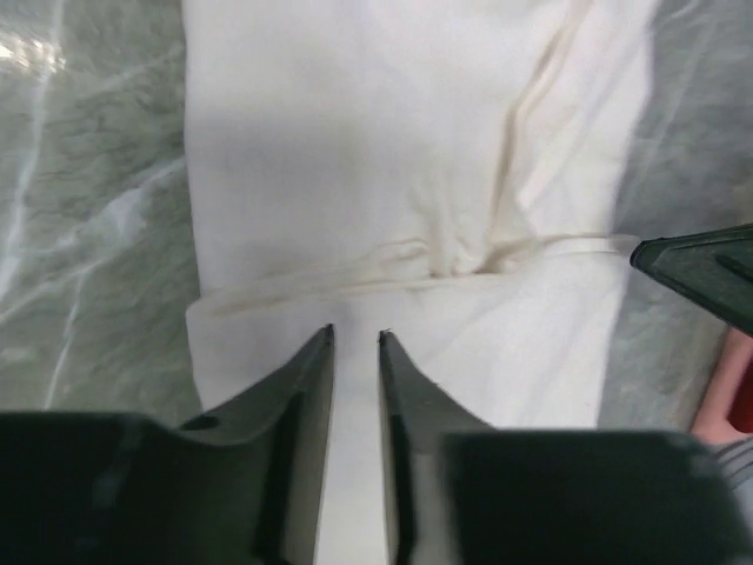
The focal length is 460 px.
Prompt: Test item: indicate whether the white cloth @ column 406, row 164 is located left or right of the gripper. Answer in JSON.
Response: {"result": "right"}

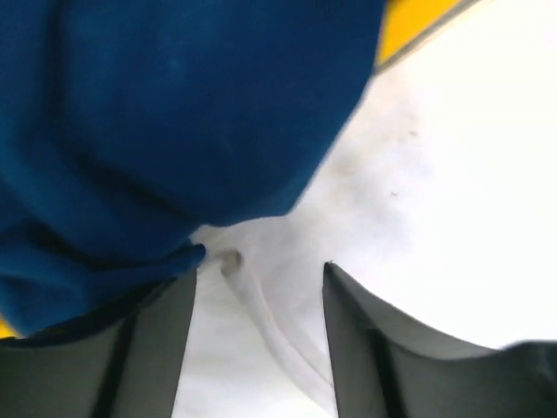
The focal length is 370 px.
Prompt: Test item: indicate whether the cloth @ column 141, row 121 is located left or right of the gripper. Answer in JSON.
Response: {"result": "left"}

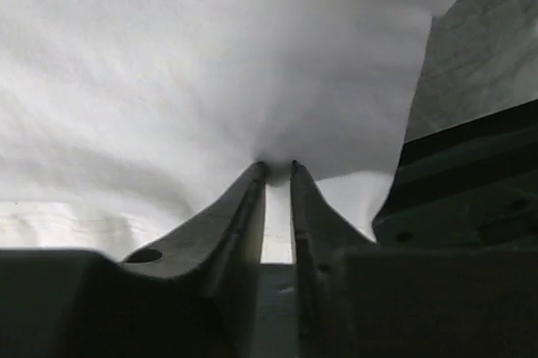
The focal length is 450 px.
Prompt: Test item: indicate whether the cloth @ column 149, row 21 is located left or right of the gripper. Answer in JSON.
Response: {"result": "left"}

